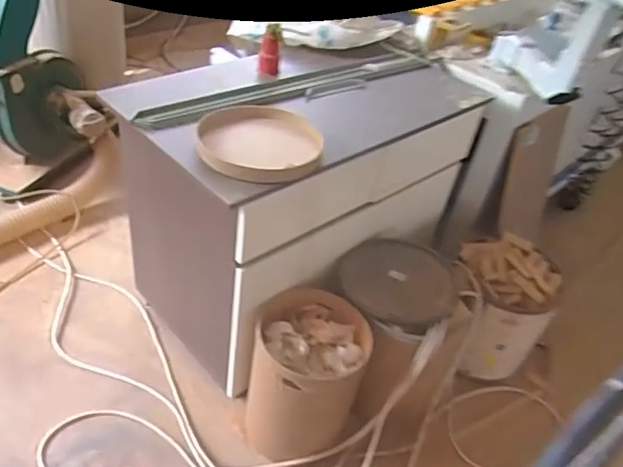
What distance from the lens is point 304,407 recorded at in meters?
1.429

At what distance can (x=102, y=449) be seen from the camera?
145.8 cm

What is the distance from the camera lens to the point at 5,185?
2.153 metres

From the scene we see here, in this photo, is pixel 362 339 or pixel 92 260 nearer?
pixel 362 339

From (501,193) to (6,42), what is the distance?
174.3cm

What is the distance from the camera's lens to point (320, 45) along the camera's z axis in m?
1.636

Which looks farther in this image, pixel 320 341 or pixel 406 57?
pixel 406 57

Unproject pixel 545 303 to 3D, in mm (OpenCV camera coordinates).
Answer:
(655, 195, 1558)

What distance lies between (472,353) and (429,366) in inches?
10.40

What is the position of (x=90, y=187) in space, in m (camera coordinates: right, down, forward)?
(-0.893, -0.188, 2.125)

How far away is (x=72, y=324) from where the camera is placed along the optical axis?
172.8 cm

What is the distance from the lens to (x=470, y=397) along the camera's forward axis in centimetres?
165.4

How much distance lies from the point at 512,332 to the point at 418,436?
0.414 m

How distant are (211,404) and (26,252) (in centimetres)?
95.3

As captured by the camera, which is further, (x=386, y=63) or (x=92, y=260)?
(x=92, y=260)

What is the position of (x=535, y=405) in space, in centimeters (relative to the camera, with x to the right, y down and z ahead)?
(67.6, 52.3, 168.5)

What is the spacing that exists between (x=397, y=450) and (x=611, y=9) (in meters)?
1.249

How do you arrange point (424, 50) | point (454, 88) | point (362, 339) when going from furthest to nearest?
1. point (424, 50)
2. point (454, 88)
3. point (362, 339)

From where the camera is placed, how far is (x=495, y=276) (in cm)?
158.9

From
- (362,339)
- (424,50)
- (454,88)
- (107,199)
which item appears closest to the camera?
(362,339)

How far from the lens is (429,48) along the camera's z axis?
1803 mm

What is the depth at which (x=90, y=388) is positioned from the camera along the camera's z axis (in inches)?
62.59

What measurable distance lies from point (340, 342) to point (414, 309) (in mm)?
206
